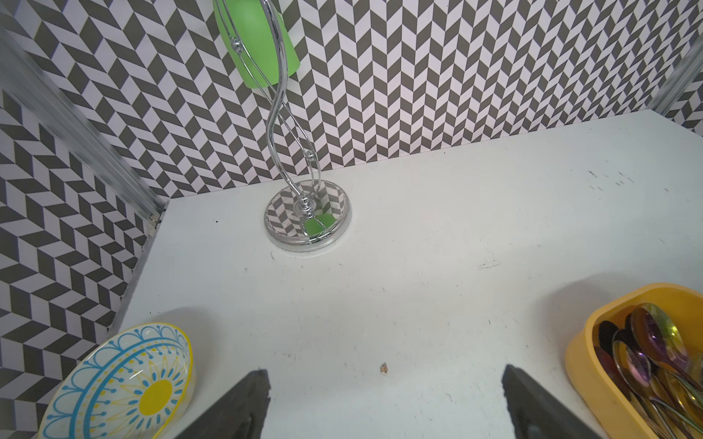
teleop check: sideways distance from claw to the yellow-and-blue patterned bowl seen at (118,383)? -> Left 28.0cm.
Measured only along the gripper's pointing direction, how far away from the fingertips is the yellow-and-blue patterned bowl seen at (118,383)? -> 11.0cm.
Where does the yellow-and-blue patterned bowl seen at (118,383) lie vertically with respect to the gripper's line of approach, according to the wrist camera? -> Down 16.8cm.
